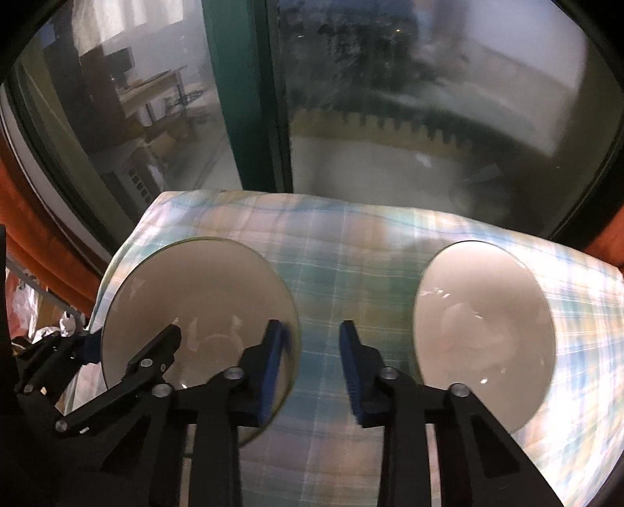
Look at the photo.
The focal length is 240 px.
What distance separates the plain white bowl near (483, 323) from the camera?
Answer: roughly 14.8 cm
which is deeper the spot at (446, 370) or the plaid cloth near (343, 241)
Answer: the plaid cloth near (343, 241)
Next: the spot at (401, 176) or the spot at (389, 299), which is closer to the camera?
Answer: the spot at (389, 299)
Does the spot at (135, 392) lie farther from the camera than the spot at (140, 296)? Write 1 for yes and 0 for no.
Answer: 0
